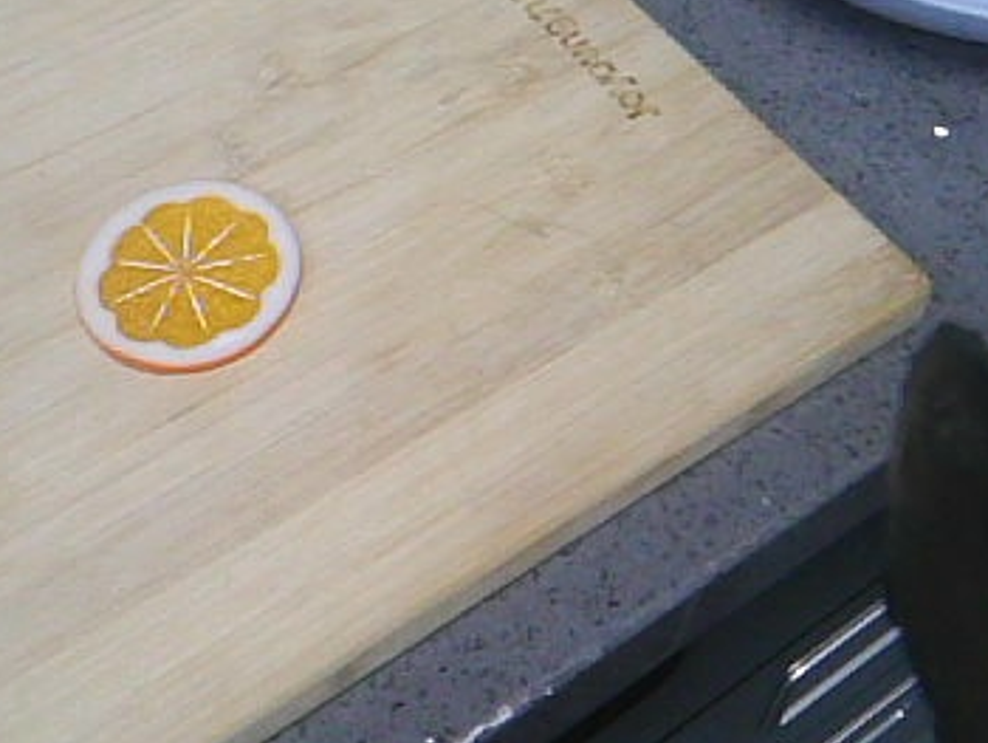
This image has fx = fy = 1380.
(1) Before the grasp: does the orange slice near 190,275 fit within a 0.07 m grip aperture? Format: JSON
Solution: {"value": true}
